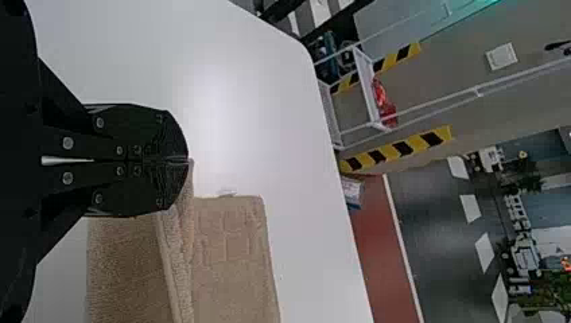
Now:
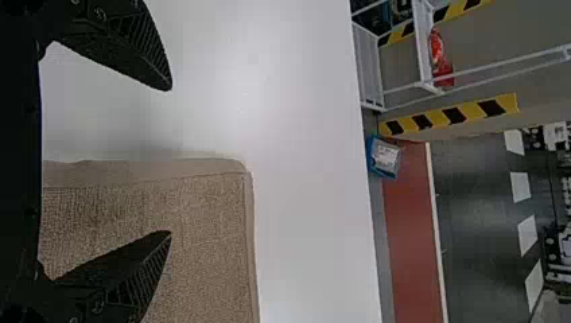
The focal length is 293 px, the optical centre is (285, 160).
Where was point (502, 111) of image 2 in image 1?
[441, 140]
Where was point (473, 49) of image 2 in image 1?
[409, 92]
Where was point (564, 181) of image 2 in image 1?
[506, 198]
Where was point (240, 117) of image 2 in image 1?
[253, 158]
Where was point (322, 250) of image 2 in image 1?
[319, 255]
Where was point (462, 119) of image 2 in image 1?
[410, 151]
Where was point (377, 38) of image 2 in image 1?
[329, 87]
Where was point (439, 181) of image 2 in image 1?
[400, 208]
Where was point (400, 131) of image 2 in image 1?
[359, 166]
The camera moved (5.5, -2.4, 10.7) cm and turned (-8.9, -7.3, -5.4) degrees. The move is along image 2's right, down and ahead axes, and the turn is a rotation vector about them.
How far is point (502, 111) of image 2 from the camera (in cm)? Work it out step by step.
In image 1: (441, 140)
Lens distortion: small
Without the rotation = (441, 140) rotated by (8.9, 7.3, 5.4) degrees = (500, 108)
Disparity in y = 108 − 111 = -3 px, too small to triangulate
Estimated depth ≈ 157.4 cm
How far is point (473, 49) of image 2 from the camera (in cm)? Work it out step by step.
In image 1: (409, 92)
Lens distortion: small
Without the rotation = (409, 92) rotated by (8.9, 7.3, 5.4) degrees = (472, 51)
Disparity in y = 51 − 49 = 2 px, too small to triangulate
Estimated depth ≈ 166.3 cm
